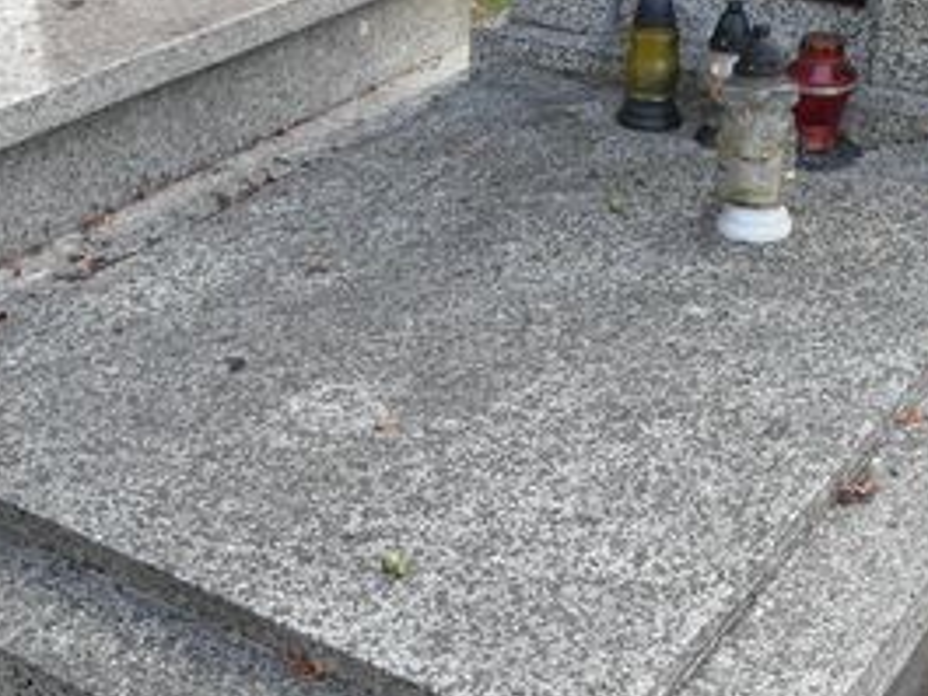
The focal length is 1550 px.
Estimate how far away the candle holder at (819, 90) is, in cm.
270.3
